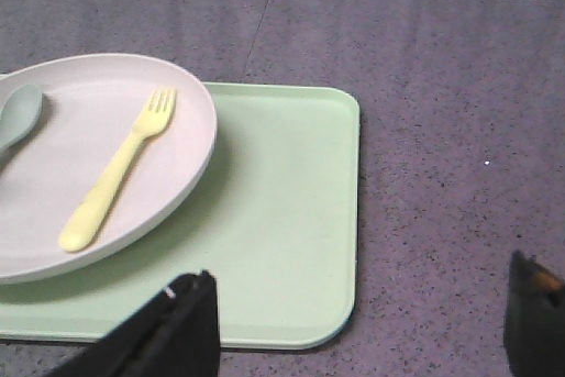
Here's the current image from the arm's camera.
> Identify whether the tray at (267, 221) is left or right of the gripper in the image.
Left
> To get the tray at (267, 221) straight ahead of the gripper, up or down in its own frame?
Down
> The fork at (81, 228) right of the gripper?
No
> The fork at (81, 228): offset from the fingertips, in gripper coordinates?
19.1 cm left; 10.8 cm down; 24.2 cm forward
